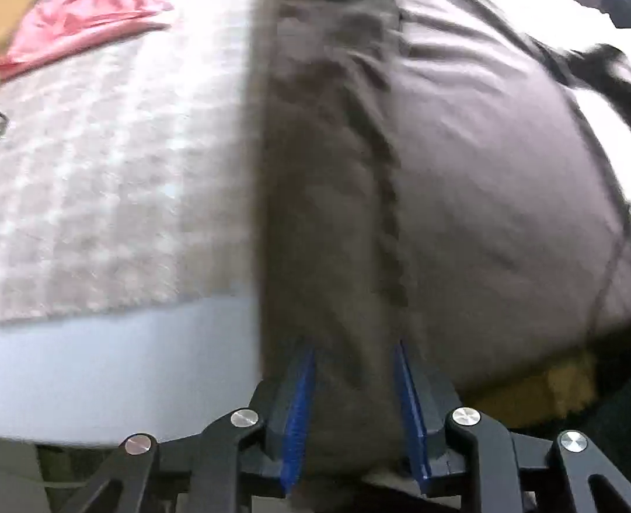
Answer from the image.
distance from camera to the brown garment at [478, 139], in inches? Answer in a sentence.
The depth of the brown garment at [478, 139] is 9.6 in.
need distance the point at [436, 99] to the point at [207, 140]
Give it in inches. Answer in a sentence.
The actual distance between the point at [436, 99] and the point at [207, 140] is close to 7.0 in.
